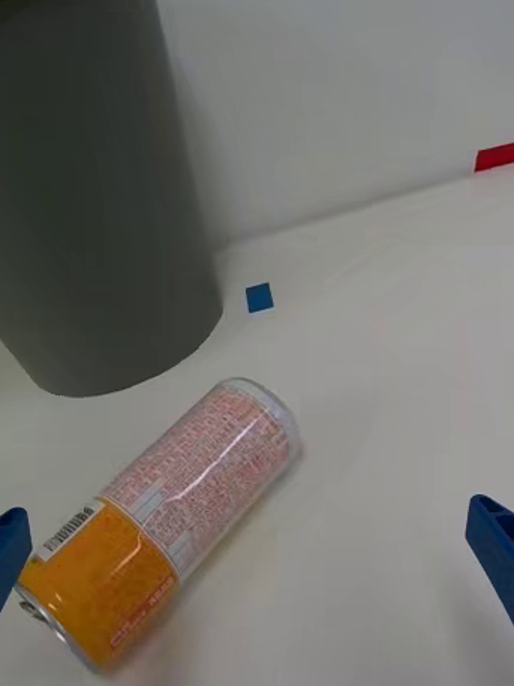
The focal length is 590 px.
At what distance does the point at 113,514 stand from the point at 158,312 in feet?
0.56

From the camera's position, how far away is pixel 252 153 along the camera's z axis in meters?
0.49

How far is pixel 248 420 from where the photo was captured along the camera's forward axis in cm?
26.6

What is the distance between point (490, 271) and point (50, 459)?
31.1 centimetres

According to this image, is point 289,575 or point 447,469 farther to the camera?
point 447,469

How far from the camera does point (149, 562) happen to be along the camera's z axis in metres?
0.23

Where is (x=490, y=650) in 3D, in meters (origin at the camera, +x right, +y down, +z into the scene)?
(0.083, 0.110, 0.207)

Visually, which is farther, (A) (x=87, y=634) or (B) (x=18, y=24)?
(B) (x=18, y=24)

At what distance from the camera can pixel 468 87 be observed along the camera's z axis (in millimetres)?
491

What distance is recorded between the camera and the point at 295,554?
25.8cm

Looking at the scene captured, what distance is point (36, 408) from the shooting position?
399mm

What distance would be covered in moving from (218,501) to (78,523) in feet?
0.19

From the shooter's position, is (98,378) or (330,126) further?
(330,126)

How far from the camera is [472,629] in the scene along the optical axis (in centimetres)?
21.5

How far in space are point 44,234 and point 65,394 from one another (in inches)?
4.94

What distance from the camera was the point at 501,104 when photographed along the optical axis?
50.3 centimetres

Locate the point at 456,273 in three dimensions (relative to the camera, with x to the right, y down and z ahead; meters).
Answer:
(0.138, -0.048, 0.408)

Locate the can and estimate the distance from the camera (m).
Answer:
(164, 520), 0.235 m
